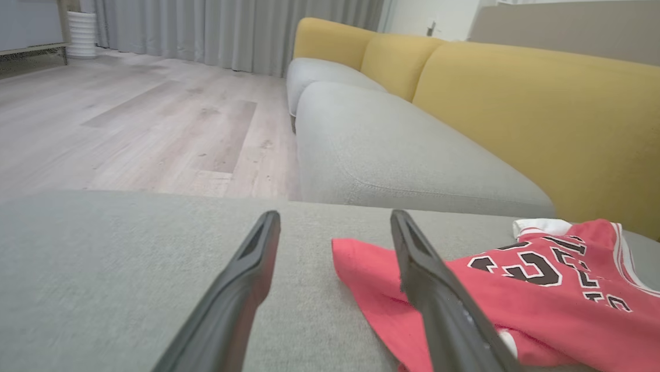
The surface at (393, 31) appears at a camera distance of 2.85 meters.
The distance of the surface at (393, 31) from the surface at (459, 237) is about 3.00 meters.
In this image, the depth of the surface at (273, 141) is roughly 1.55 meters.
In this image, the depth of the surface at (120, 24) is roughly 2.90 meters.
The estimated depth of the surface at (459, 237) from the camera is 0.35 meters.
